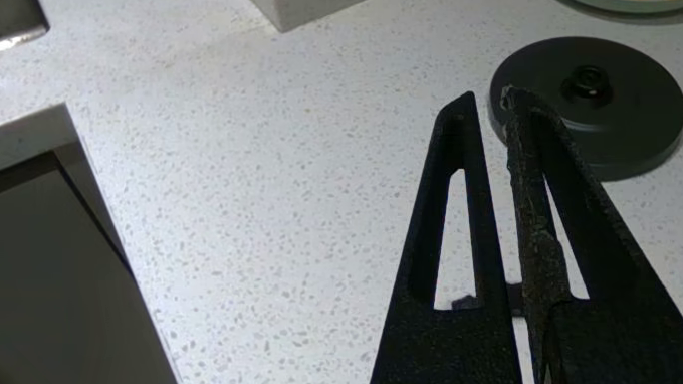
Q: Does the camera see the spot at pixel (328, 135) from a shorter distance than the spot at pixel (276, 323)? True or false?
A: False.
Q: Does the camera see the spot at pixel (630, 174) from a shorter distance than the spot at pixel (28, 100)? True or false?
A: True.
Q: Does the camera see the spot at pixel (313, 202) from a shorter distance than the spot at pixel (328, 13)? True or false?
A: True.
